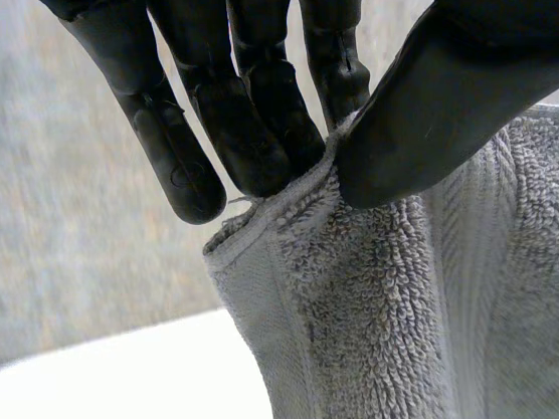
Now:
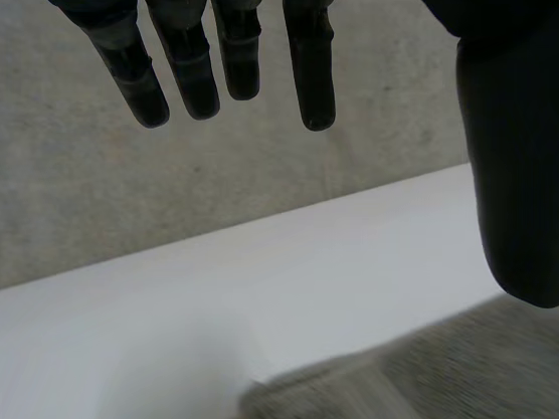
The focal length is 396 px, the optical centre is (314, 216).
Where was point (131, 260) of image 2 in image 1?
[158, 332]
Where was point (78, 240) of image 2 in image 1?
[112, 310]
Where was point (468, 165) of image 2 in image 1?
hidden
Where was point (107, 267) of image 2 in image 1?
[135, 338]
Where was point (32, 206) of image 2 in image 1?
[75, 277]
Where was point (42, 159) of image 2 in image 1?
[89, 235]
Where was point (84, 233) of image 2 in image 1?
[118, 304]
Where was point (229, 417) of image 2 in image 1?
out of view
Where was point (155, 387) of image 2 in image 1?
out of view
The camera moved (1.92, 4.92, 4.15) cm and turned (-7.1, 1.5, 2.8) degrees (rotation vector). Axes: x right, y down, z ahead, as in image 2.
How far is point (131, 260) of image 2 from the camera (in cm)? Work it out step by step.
In image 1: (158, 332)
Lens distortion: small
Corrected for the turn = (158, 332) rotated by (7.1, -1.5, -2.8) degrees = (155, 289)
Disparity in y = 289 - 260 = 29 px
Pixels from centre = 289 - 216 = 73 px
Depth = (focal length * move down - pixels from centre * move ahead) / disparity = (396 * 4.92 - 73 * 4.15) / 29 = (1948.32 - 302.95) / 29 = 1645.37 / 29 = 56.7 cm
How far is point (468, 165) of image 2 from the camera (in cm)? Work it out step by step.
In image 1: hidden, so can't triangulate
Depth ≈ 77.3 cm
